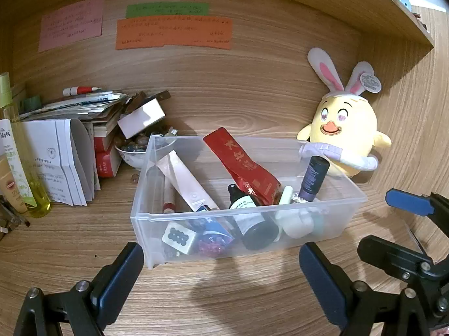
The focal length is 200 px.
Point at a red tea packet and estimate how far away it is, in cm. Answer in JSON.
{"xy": [251, 179], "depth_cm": 26.2}
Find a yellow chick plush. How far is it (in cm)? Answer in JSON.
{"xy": [344, 126], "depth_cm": 30.9}
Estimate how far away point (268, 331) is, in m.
0.146
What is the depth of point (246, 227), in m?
0.183
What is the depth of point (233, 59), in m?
0.322
